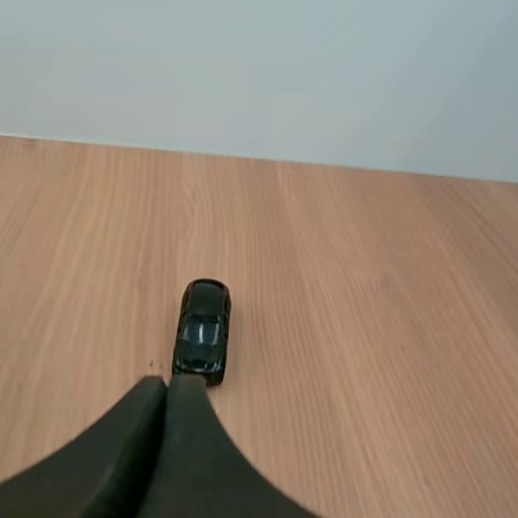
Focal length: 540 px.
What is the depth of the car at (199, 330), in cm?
28.6
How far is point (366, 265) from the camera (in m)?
0.38
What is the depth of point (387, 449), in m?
0.26
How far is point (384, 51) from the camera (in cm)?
43.9
